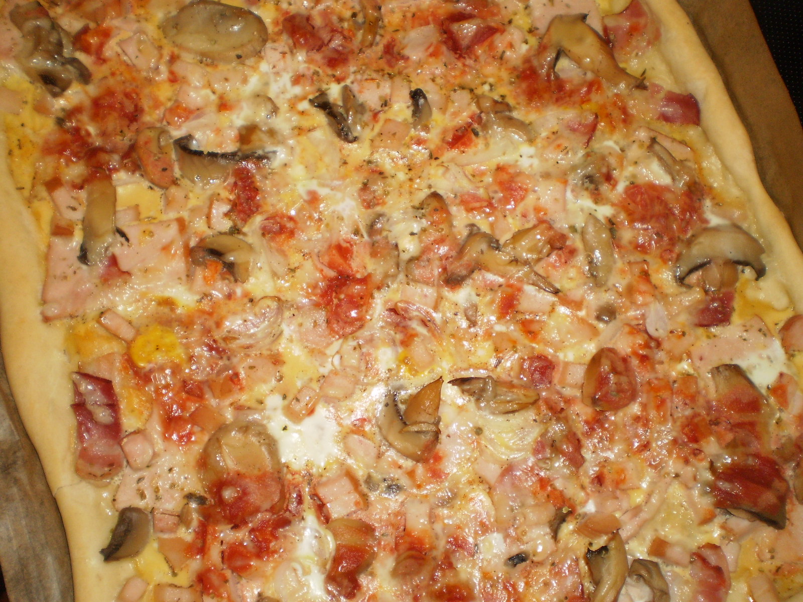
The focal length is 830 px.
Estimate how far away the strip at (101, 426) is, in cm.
36.5
